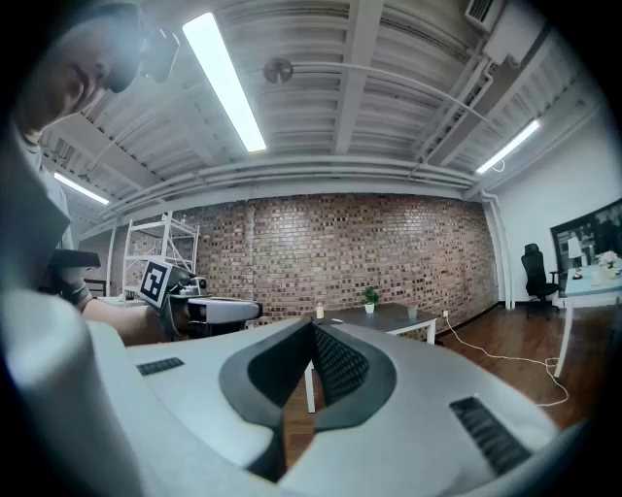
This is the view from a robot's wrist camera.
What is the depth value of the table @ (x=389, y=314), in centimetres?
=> Approximately 131.5 centimetres.
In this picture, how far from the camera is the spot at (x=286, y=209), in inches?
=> About 78.8 inches from the camera.
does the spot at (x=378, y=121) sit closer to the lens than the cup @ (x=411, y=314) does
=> No
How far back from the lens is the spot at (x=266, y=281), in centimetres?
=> Depth: 180.3 centimetres.
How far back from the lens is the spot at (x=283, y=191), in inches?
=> The depth is 80.8 inches.
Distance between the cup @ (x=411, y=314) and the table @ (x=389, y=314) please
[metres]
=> About 0.296 metres.
